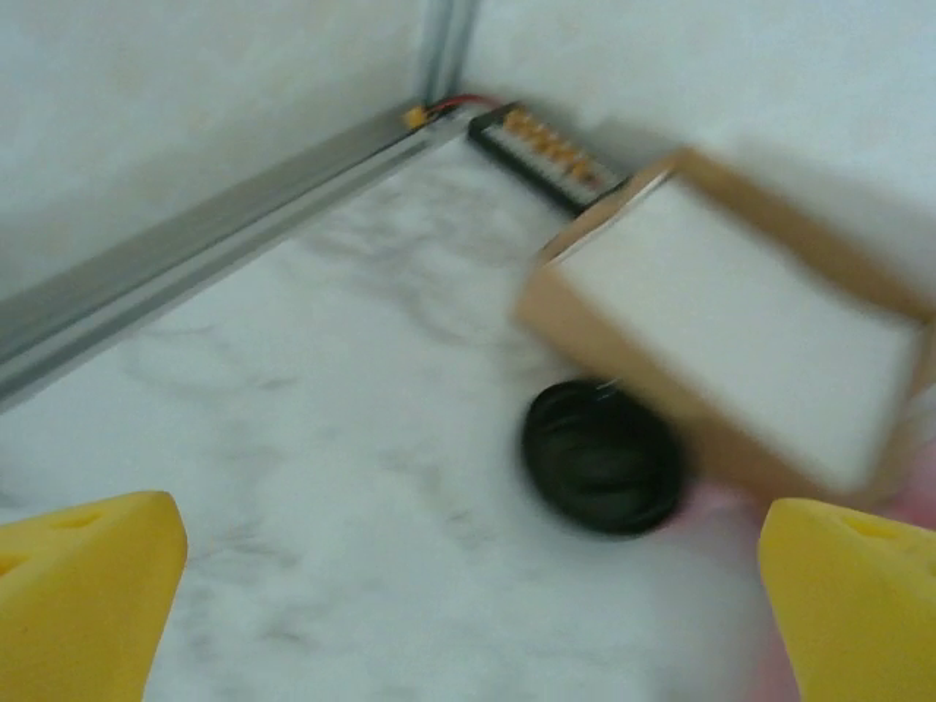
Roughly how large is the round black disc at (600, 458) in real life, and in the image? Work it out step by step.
True span ≈ 9.1 cm
Endpoints: (528, 409), (678, 511)
Span in pixels = sqrt((678 - 528)^2 + (511 - 409)^2) = 181 px
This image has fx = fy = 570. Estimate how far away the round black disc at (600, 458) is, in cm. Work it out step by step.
Distance = focal length * true span / span in pixels = 570 * 9.1 / 181 = 28.7 cm
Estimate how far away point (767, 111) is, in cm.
40.0
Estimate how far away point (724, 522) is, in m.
0.310
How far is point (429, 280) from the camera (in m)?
0.368
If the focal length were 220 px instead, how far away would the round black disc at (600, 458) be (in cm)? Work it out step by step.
Distance = focal length * true span / span in pixels = 220 * 9.1 / 181 = 11.1 cm
